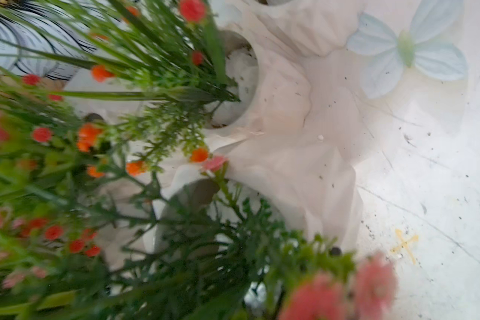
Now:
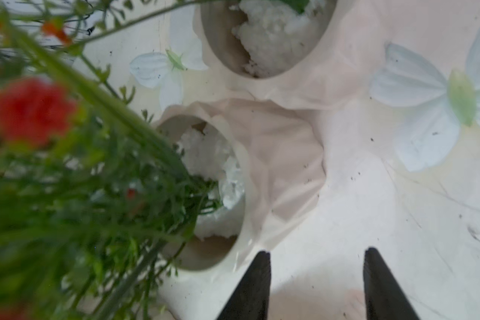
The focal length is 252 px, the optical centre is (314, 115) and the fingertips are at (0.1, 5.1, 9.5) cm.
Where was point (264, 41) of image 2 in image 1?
out of view
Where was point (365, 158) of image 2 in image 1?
[340, 91]
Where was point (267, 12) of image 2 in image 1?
out of view
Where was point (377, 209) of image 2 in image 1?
[345, 127]
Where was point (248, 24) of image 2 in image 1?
out of view
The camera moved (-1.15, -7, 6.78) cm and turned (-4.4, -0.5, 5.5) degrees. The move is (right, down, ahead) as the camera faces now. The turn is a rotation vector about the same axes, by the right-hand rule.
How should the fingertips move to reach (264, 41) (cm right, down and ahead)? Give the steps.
Same point in image 1: out of view, so can't triangulate
Estimated depth ≈ 13.0 cm
Right of the camera ≈ -2.6 cm
Down from the camera ≈ -3.6 cm
Offset = (right, down, depth) - fingertips = (-2.6, -3.6, 13.0) - (0.1, 5.1, 9.5) = (-2.7, -8.7, 3.5) cm
Would the fingertips close on that exact spot? no
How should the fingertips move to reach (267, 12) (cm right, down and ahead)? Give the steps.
Same point in image 1: out of view, so can't triangulate
Estimated depth ≈ 12.7 cm
Right of the camera ≈ -2.4 cm
Down from the camera ≈ -4.9 cm
Offset = (right, down, depth) - fingertips = (-2.4, -4.9, 12.7) - (0.1, 5.1, 9.5) = (-2.5, -10.0, 3.2) cm
Would the fingertips close on that exact spot? no
